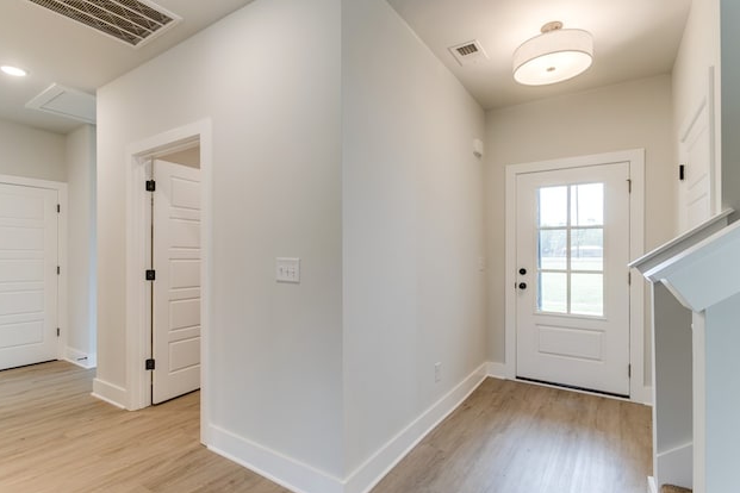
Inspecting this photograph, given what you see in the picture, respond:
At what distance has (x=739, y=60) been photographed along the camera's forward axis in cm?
152

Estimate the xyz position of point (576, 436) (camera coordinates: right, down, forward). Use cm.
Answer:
(138, 127, 252)

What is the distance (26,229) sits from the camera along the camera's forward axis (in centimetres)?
417

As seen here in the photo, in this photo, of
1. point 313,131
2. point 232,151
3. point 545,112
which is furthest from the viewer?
point 545,112

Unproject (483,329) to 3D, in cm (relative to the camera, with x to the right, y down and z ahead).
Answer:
(113, 82, 373)

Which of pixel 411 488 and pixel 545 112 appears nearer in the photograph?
pixel 411 488

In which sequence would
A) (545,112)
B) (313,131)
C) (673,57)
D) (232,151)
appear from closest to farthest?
1. (313,131)
2. (232,151)
3. (673,57)
4. (545,112)

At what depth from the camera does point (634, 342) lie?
3148 millimetres

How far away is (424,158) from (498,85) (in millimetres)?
1223

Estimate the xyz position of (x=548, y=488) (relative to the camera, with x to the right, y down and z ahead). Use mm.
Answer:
(938, 1272, 1974)

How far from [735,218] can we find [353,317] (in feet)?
5.45

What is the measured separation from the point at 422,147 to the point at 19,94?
3691 mm

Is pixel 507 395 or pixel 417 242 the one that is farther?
pixel 507 395

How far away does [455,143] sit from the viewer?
123 inches

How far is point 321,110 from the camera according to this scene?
73.9 inches

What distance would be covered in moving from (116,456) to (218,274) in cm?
125

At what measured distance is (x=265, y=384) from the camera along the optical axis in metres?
2.10

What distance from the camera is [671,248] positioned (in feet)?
4.87

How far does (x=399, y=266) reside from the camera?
2322 millimetres

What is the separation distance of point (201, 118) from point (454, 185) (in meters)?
1.95

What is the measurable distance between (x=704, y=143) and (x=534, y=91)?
1680mm

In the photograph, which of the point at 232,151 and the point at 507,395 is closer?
the point at 232,151

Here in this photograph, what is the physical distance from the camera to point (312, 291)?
1906 millimetres
